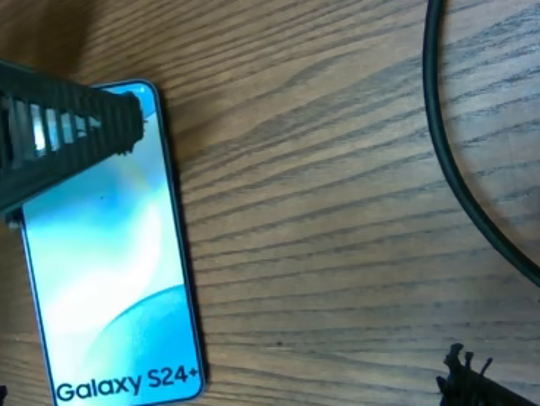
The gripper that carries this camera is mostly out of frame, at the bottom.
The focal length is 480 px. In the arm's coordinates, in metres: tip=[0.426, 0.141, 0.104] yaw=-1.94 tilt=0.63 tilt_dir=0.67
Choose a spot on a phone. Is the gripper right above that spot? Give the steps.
Phone: at (110, 286)
Where the gripper would land: (366, 276)
Offset right in the picture ≈ -0.119 m
Offset up in the picture ≈ -0.017 m
Picture right, in the arm's axes = (cos(yaw), sin(yaw)) = (cos(-1.94), sin(-1.94)) = (-0.361, -0.933)
Picture up, in the arm's axes = (-sin(yaw), cos(yaw)) = (0.933, -0.361)
Move = offset right × picture right + offset up × picture up = -0.119 × (-0.361, -0.933) + (-0.017) × (0.933, -0.361) = (0.027, 0.117) m
Target = tip + move = (0.426, 0.141) + (0.027, 0.117) = (0.453, 0.258) m
Distance to move = √(0.027² + 0.117²) = 0.120 m
Lined up (within 0.02 m)? 0.120 ≥ 0.02, so no
